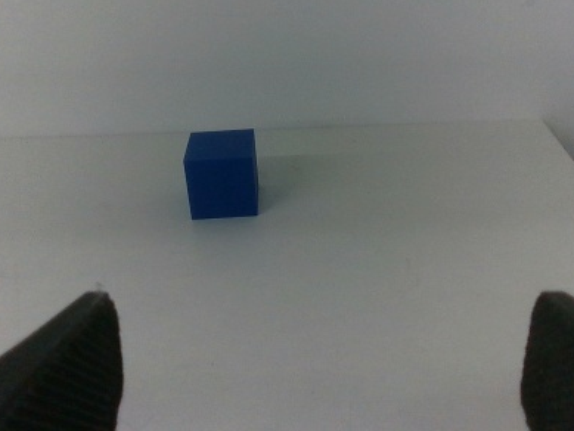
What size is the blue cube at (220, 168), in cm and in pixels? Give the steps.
Real size ≈ 6.6 cm
Edge pixels: (218, 132), (223, 218)
Apparent size = √((223 - 218)² + (218 - 132)²) = 86 px
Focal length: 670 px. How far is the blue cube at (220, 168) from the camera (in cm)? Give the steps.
Distance from the camera = focal length × real size / apparent size = 670 × 6.6 / 86 = 51.4 cm
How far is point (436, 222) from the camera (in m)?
0.499
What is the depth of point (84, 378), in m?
0.100
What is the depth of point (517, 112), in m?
0.655
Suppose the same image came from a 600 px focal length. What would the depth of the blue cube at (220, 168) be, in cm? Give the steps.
Distance from the camera = focal length × real size / apparent size = 600 × 6.6 / 86 = 46.0 cm
